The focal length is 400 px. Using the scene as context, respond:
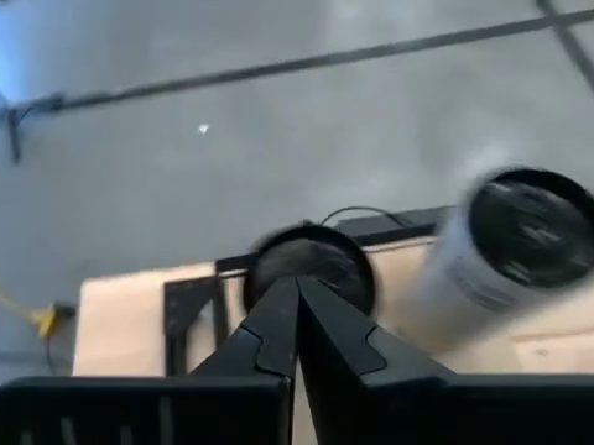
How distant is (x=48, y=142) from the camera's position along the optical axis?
5.672ft

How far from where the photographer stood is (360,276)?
158 mm

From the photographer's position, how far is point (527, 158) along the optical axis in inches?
62.10

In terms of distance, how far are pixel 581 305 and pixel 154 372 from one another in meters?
0.47

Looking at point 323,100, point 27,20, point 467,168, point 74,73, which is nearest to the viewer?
point 467,168

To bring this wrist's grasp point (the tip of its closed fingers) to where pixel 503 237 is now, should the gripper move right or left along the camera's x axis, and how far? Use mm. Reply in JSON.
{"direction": "right", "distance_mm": 79}

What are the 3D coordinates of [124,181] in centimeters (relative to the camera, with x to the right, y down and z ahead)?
(-72.1, -17.3, 161.0)

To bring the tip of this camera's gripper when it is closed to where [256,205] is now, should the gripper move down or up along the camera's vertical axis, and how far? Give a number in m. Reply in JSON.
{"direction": "up", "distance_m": 0.084}

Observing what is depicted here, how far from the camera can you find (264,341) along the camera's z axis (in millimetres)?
68

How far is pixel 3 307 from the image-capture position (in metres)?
1.37

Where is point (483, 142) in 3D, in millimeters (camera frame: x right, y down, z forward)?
(716, -309, 1618)

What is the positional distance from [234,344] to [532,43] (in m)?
2.21

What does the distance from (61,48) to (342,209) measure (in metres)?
1.75

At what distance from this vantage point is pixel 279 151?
5.381 ft

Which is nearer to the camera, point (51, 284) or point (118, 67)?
point (51, 284)

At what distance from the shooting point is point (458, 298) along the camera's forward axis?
0.19m

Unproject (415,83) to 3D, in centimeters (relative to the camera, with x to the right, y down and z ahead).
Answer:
(50.2, -59.8, 177.2)

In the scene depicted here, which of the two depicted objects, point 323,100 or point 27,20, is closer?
point 323,100

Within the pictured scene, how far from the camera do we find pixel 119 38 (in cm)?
203.5

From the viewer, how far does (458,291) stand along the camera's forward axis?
187mm

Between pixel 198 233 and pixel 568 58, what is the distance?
171.4 cm

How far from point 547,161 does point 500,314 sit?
1640mm

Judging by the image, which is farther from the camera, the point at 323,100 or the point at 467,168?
the point at 323,100

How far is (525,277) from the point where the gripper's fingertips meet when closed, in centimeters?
9.7

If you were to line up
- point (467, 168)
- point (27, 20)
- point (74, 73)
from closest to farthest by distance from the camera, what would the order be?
point (467, 168), point (74, 73), point (27, 20)

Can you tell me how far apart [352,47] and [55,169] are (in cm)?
145.5

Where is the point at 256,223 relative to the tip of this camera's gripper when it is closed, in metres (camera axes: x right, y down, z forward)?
(-0.154, -0.018, 1.383)
